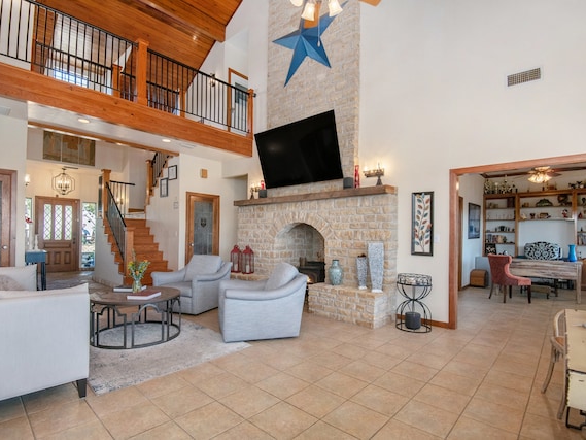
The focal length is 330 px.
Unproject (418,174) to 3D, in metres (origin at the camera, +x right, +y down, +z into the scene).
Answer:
(1.87, -0.67, 4.91)

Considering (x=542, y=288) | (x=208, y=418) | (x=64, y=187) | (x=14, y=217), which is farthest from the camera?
(x=64, y=187)

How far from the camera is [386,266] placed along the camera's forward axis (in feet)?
16.3

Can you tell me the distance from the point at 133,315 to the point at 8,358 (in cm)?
120

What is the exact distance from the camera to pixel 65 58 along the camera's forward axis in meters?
9.51

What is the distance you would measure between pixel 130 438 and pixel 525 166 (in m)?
4.80

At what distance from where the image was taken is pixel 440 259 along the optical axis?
4702 mm

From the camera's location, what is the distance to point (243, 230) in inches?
278

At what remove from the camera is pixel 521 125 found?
4.06 metres

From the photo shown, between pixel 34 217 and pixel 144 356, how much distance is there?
8754mm

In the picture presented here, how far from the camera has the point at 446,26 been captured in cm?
463

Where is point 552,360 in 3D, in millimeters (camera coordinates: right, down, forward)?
(2139, 1155, 2720)

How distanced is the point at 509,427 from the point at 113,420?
2778 mm

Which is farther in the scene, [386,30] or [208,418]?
[386,30]

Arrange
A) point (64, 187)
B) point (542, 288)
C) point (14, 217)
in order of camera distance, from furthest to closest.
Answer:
point (64, 187)
point (542, 288)
point (14, 217)

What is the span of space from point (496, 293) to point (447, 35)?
17.7 ft

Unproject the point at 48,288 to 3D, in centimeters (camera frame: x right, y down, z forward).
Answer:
(-538, 150, 726)

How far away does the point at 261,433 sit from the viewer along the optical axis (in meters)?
2.21

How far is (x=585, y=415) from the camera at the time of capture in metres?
2.29

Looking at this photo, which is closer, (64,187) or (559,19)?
(559,19)

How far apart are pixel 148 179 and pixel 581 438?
8.87m

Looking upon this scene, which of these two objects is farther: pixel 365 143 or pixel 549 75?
pixel 365 143

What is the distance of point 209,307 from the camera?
17.3 ft
